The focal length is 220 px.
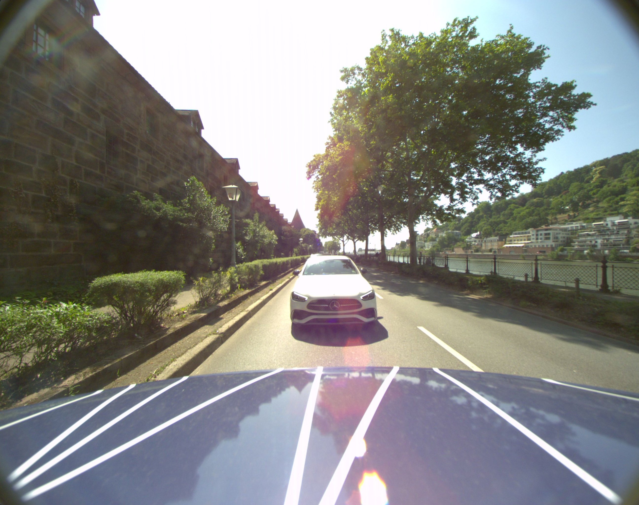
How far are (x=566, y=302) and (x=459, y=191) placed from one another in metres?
19.9

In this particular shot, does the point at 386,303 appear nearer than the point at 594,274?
Yes

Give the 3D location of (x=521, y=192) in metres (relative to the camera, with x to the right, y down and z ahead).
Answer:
(15.21, -4.70, 17.05)

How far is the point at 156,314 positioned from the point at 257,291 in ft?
14.7

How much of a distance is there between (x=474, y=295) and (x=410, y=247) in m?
11.5

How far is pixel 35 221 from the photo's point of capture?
6.13 metres

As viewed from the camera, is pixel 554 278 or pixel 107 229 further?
pixel 554 278

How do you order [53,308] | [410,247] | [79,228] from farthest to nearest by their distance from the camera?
[410,247] > [79,228] > [53,308]

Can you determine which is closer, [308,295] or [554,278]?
[308,295]

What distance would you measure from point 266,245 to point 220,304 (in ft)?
64.4

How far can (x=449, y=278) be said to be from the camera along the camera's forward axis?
1051 cm

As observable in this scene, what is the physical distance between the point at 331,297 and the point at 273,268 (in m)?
7.31

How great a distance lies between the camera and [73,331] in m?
2.41

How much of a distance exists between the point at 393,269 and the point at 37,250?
61.6ft

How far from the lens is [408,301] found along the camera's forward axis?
766 cm

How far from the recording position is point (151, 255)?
8.36 m

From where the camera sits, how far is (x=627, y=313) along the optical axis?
14.2 feet

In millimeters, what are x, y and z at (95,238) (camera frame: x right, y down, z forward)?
(-7478, -558, 7429)

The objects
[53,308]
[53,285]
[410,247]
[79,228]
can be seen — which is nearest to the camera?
[53,308]

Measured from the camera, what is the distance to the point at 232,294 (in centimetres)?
717

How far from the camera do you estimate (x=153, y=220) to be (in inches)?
324

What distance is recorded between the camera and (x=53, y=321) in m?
2.37

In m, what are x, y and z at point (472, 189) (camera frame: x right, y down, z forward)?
(13.24, -5.76, 19.63)
